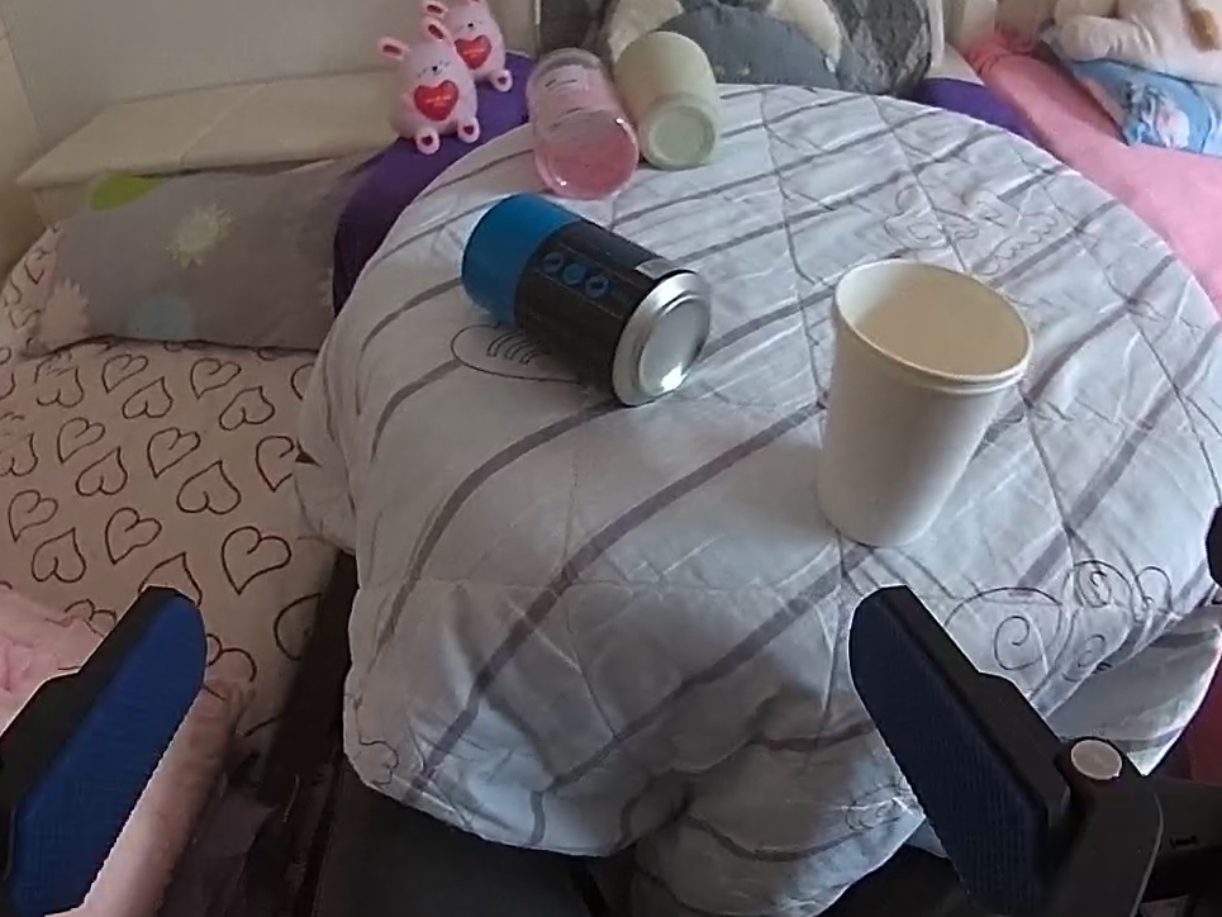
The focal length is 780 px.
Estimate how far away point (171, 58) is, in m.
1.629
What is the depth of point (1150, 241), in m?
0.428
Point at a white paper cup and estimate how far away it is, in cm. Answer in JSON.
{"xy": [922, 423], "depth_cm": 23.1}
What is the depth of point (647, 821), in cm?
38.6
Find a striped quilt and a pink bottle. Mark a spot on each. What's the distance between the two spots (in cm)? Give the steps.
Striped quilt: pixel (599, 623), depth ≈ 29.4 cm
Pink bottle: pixel (585, 143), depth ≈ 49.3 cm
Gap across the image ≈ 24.6 cm
Depth gap = 49.3 − 29.4 = 19.9 cm
Total distance = √(gap across the image² + depth gap²) = √(24.6² + 19.9²) = 31.6 cm
